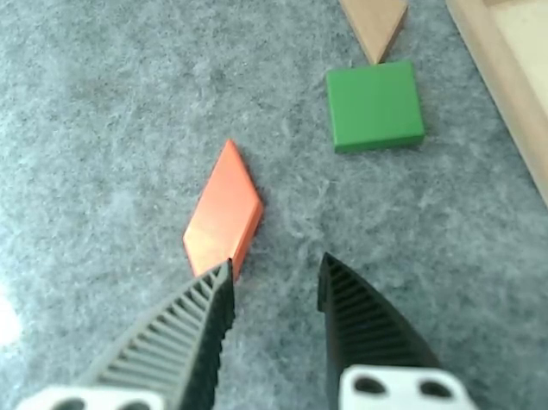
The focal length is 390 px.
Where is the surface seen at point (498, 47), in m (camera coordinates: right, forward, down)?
(0.083, 0.146, -0.058)

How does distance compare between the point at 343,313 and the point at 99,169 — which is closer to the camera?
the point at 343,313

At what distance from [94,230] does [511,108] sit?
16.5cm

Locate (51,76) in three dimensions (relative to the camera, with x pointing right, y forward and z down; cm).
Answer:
(-10.5, 18.5, -6.1)

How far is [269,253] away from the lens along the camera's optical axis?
146 millimetres

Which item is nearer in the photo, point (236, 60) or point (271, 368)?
point (271, 368)

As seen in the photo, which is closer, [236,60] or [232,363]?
[232,363]

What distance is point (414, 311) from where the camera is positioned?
133 millimetres

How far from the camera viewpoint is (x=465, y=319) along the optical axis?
130mm

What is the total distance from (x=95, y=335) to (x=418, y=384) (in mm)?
123

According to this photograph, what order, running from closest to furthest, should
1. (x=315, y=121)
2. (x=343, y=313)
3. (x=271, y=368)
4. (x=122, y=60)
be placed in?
1. (x=343, y=313)
2. (x=271, y=368)
3. (x=315, y=121)
4. (x=122, y=60)

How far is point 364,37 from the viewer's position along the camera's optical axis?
15.8 cm

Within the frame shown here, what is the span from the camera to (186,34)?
0.586 ft

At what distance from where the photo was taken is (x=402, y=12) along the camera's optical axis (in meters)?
0.16

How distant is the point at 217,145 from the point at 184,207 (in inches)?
1.13

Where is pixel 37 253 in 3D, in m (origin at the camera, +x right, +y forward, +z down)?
(-0.097, 0.160, 0.020)

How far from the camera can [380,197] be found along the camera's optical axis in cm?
14.5

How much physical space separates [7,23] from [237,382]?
210 millimetres

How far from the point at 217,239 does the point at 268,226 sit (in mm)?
21

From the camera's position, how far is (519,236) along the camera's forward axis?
13.4cm

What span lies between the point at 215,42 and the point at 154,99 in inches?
1.47

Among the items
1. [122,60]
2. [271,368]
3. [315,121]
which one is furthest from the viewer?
[122,60]

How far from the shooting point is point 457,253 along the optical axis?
0.445 ft
